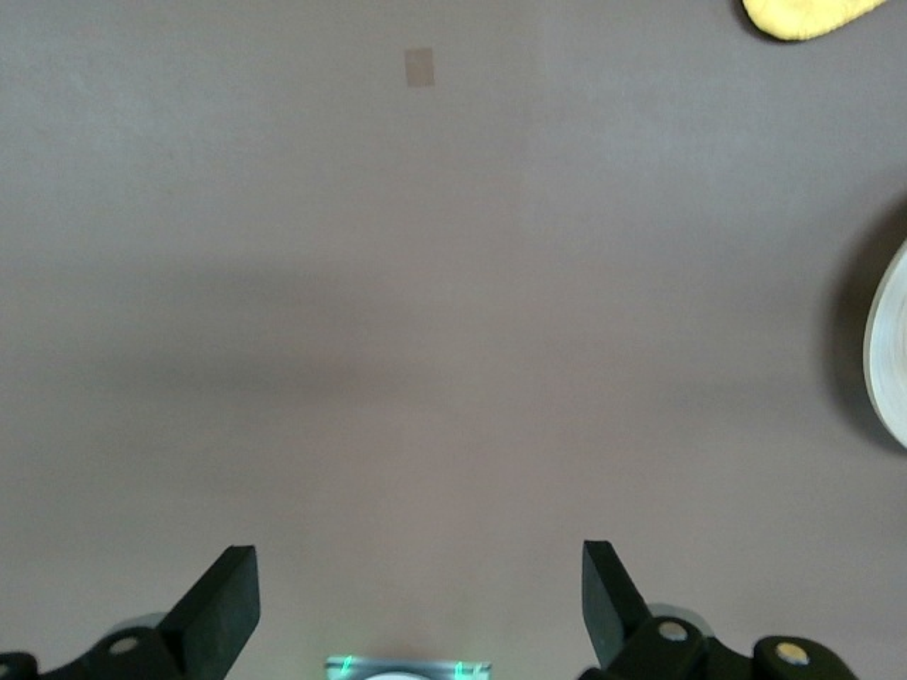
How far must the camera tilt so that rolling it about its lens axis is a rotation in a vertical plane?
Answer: 74 degrees
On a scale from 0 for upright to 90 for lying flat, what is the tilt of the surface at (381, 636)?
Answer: 90 degrees
